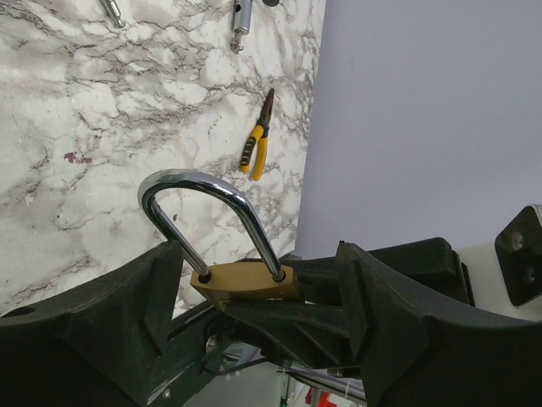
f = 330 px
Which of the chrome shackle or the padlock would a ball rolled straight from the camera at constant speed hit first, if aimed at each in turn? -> The chrome shackle.
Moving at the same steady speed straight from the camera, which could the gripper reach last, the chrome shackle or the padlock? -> The padlock.
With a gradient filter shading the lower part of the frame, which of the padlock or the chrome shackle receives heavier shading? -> The padlock.
